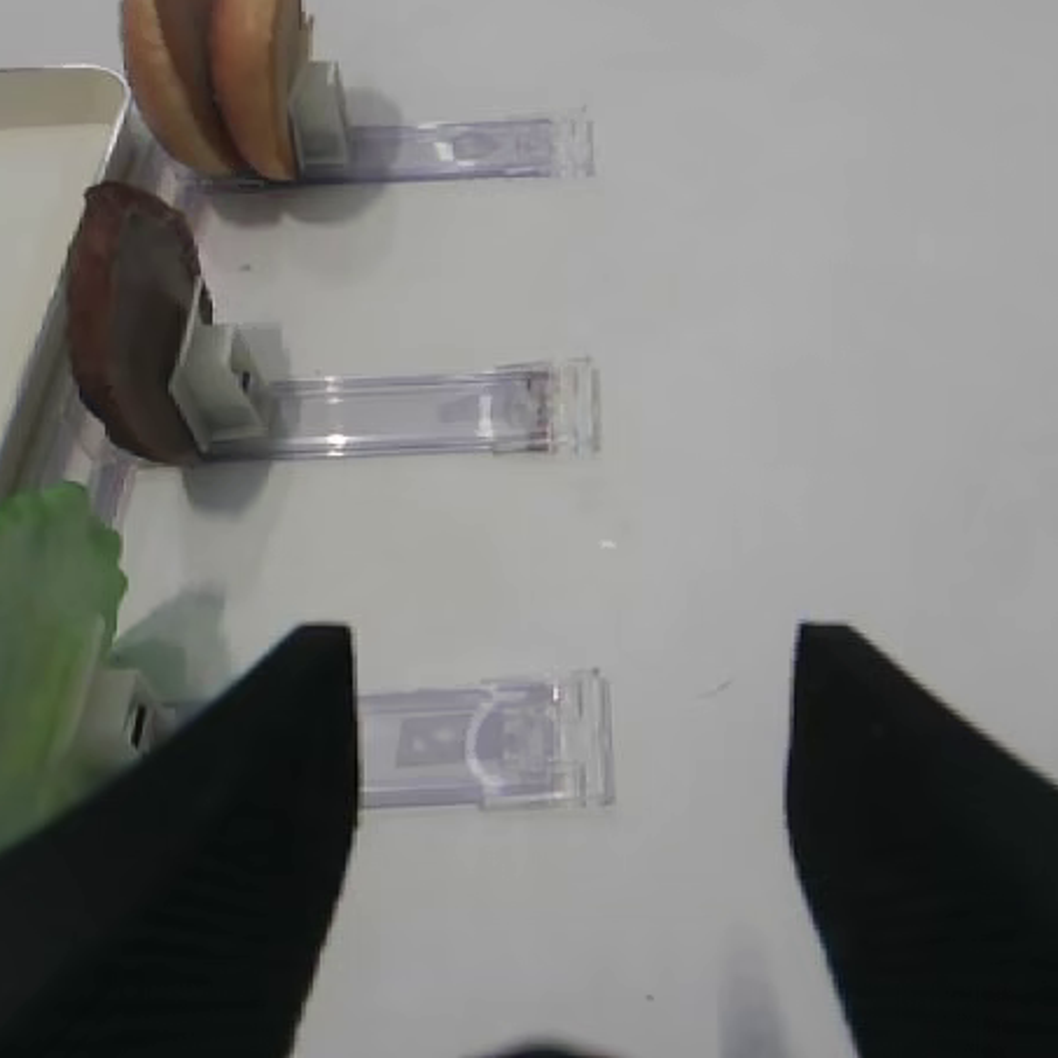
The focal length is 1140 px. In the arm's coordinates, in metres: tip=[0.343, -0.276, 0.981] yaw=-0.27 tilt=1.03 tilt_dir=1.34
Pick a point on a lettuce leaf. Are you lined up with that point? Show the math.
Lettuce leaf: at (22, 662)
Going straight down, the gripper lands: below the picture
Offset right in the picture ≈ -0.140 m
Offset up in the picture ≈ 0.076 m
Picture right, in the arm's axes = (cos(yaw), sin(yaw)) = (cos(-0.27), sin(-0.27)) = (0.964, -0.267)
Picture up, in the arm's axes = (-sin(yaw), cos(yaw)) = (0.267, 0.964)
Move = offset right × picture right + offset up × picture up = -0.140 × (0.964, -0.267) + 0.076 × (0.267, 0.964) = (-0.115, 0.111) m
Goal = tip + move = (0.343, -0.276) + (-0.115, 0.111) = (0.228, -0.165) m
Length of the move = √((-0.115)² + 0.111²) = 0.160 m
Lined up (within 0.02 m)? 0.160 ≥ 0.02, so no
